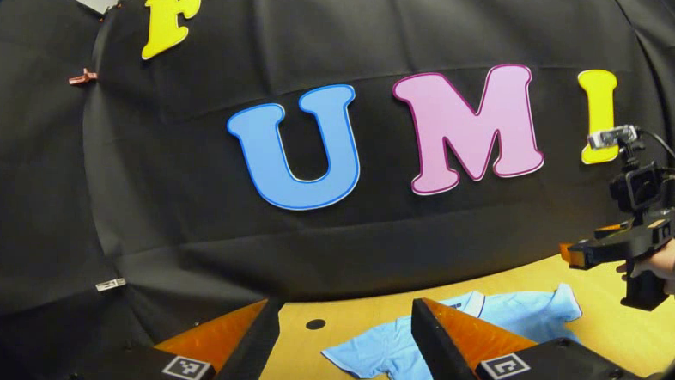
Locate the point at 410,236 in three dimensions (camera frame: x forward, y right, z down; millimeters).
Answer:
(649, 177, 131)

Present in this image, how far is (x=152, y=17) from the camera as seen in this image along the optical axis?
1.671 feet

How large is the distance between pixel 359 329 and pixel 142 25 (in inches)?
44.75

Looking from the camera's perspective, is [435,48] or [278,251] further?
[278,251]

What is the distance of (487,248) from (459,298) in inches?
6.43

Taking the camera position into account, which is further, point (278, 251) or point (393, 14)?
point (278, 251)

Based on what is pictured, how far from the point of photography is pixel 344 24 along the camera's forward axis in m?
0.502

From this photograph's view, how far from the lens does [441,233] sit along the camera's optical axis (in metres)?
0.640

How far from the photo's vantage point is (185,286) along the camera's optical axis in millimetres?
645

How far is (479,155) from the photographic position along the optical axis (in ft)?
1.862

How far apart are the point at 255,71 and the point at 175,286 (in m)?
0.674

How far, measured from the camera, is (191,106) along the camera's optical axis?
590mm

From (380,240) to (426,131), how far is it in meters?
0.314

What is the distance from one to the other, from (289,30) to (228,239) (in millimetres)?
604

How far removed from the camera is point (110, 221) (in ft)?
1.858

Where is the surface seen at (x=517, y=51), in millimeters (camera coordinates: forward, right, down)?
(469, 426, -369)

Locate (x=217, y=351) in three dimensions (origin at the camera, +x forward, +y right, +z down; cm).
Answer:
(8.6, -4.9, 7.5)

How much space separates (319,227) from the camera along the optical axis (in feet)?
2.146

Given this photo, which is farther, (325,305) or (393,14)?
(325,305)

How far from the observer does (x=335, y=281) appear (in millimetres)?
700

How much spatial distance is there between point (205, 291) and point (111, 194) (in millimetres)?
413
